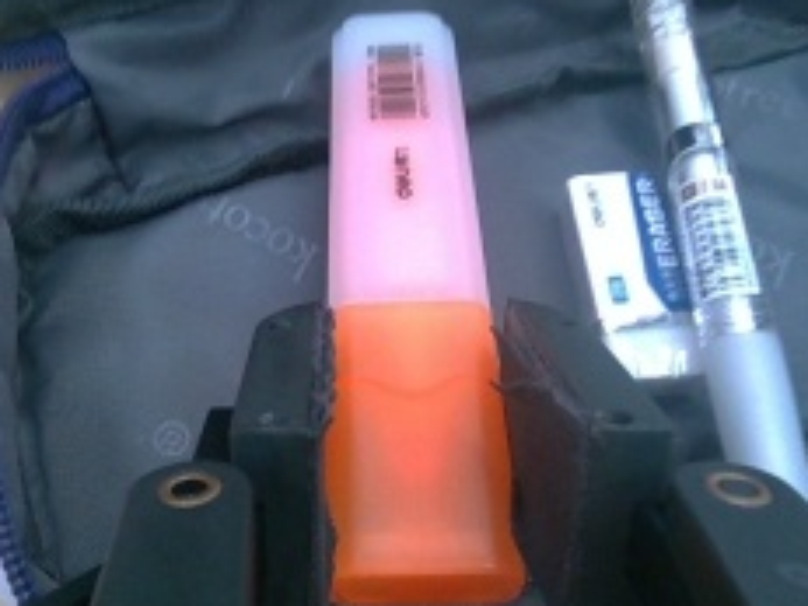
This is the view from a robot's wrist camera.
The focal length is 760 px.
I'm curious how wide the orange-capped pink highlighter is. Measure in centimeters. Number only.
2.0
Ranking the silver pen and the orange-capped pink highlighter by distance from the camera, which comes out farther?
silver pen
